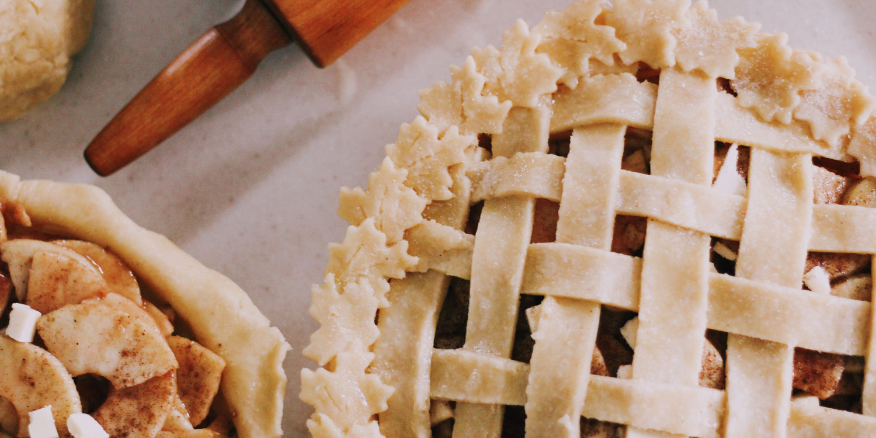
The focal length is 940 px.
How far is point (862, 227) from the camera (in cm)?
36.7
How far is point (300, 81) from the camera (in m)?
0.495
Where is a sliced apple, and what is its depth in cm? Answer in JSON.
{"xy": [105, 343], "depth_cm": 37.3}
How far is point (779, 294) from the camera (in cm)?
35.9
